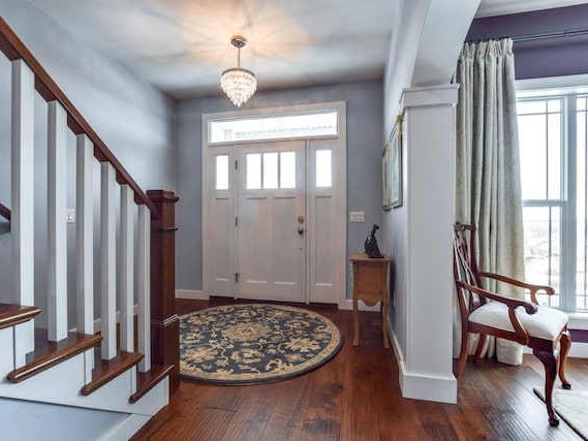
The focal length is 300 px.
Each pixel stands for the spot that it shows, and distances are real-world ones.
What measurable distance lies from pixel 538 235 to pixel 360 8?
232 cm

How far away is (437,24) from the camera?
4.66ft

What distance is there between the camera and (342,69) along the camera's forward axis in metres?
3.23

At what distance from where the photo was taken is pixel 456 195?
2312 millimetres

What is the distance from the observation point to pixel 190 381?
6.18 ft

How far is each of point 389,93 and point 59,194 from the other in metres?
2.72

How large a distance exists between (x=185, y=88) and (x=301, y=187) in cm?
186

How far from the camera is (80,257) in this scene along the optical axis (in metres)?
1.20

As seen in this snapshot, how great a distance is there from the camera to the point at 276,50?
2.83m

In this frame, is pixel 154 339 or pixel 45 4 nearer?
pixel 154 339

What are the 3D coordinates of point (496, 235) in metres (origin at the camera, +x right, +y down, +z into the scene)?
(1.51, 0.12, 2.33)

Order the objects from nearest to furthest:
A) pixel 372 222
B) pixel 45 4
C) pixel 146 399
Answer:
pixel 146 399, pixel 45 4, pixel 372 222

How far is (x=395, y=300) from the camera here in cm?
251

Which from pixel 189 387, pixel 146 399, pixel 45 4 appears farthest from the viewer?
pixel 45 4

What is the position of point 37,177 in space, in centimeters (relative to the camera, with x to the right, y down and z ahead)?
(-193, -33, 221)

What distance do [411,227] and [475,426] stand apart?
3.40 ft

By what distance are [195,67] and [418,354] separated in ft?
10.7

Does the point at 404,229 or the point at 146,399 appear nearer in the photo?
the point at 146,399

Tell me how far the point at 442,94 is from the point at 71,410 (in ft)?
7.58

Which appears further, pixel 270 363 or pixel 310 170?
pixel 310 170

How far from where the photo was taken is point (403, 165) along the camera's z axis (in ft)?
6.57

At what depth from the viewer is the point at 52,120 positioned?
41.4 inches

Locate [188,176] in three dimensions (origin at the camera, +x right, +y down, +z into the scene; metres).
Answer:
(-1.40, -0.59, 3.96)
